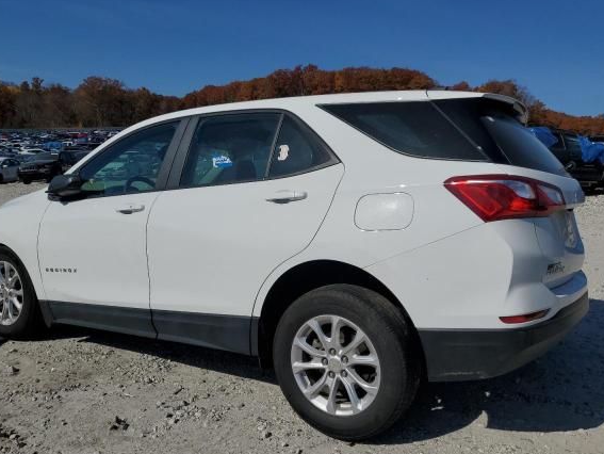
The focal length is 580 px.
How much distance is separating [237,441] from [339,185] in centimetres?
145

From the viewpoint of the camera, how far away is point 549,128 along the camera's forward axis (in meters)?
17.4

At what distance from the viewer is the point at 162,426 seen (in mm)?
3197

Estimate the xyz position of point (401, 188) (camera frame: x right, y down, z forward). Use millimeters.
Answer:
(479, -188, 2805)

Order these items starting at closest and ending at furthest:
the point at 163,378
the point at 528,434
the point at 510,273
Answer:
the point at 510,273, the point at 528,434, the point at 163,378

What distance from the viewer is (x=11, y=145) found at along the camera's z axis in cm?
6078

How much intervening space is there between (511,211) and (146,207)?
219 centimetres

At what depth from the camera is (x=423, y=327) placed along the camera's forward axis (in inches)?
108

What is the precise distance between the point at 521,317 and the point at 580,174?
16198 millimetres

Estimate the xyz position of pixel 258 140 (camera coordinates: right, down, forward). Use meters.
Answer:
(-0.26, -0.52, 3.46)

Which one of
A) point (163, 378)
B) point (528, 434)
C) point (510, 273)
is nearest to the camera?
point (510, 273)

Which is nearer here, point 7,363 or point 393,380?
point 393,380

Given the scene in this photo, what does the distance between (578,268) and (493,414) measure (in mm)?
964

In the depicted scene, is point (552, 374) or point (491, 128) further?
point (552, 374)

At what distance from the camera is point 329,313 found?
2.94 meters

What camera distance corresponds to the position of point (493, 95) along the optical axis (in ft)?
10.3

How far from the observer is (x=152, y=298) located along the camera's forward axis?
3625 mm

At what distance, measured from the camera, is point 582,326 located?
4837 millimetres

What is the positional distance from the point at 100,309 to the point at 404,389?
2.19 metres

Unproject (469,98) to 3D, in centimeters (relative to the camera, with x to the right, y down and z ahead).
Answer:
(87, -67, 301)

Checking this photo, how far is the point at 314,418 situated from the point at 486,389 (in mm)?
1275

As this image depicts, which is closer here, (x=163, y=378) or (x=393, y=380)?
(x=393, y=380)

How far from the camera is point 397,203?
2795 millimetres
